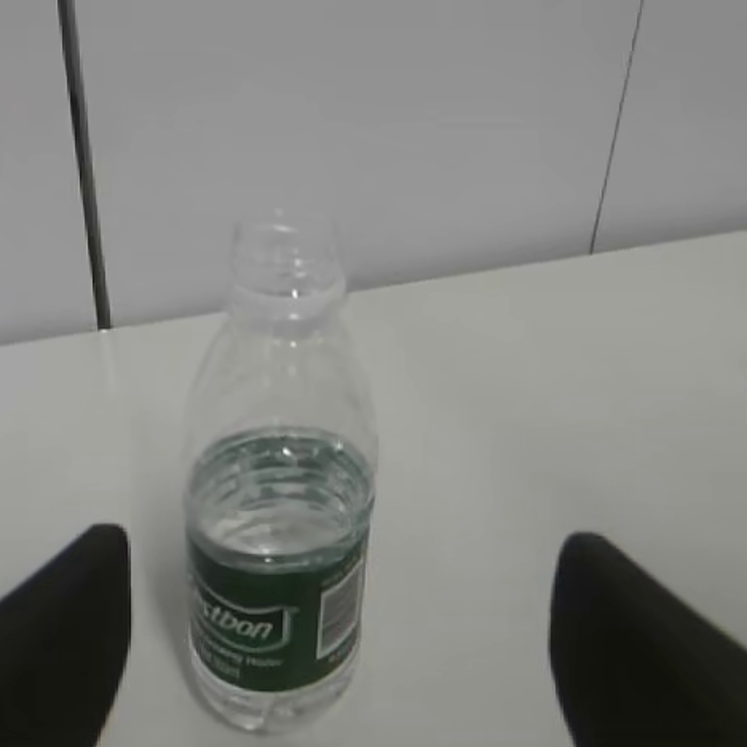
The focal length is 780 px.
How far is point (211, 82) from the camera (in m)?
0.449
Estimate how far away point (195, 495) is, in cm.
22.1
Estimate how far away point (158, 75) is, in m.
0.434
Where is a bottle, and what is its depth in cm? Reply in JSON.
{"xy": [280, 415], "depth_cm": 21.2}
